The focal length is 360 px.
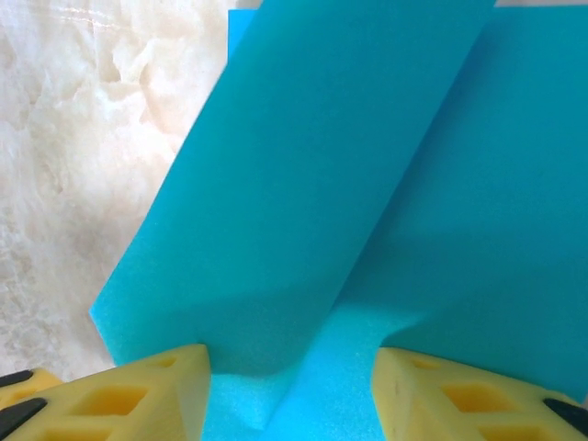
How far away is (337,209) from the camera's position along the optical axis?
0.255 ft

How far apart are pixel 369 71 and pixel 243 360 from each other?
2.78 inches

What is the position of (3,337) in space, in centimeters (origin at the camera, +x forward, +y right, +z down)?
(37.0, -30.1, 11.7)

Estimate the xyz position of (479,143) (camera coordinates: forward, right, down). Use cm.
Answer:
(6.5, 3.3, -1.5)

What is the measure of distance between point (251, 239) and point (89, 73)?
109 mm

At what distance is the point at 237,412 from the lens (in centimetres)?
9.5

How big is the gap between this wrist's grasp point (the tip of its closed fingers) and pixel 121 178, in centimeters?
10.2

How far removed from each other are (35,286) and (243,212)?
24.9 cm

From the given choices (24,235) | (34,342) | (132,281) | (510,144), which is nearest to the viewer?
(510,144)

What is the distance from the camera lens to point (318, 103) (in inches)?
2.85

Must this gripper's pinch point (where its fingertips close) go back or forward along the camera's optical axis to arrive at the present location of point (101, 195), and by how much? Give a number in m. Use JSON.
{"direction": "forward", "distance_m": 0.065}

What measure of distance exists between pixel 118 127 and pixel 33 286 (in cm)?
19.0

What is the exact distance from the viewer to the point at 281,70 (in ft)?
0.235

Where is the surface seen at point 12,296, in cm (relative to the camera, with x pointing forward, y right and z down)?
(30.1, -23.8, 6.1)

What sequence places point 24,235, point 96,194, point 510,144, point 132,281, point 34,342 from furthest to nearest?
point 34,342
point 24,235
point 96,194
point 132,281
point 510,144

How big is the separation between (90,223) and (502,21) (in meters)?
0.178

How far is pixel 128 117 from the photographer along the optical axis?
0.428 feet

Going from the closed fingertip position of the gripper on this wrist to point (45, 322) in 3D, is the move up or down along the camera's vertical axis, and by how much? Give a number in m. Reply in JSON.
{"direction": "down", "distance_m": 0.037}

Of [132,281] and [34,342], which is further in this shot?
[34,342]

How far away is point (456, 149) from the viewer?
67mm

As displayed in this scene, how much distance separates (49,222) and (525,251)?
231 mm

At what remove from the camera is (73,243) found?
0.627 ft

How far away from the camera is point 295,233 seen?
0.263ft

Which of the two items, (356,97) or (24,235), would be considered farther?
(24,235)

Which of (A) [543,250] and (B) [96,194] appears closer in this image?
(A) [543,250]

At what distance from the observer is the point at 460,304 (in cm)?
7.2

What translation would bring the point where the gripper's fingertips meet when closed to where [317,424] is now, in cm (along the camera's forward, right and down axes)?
(0.6, 0.6, 2.0)
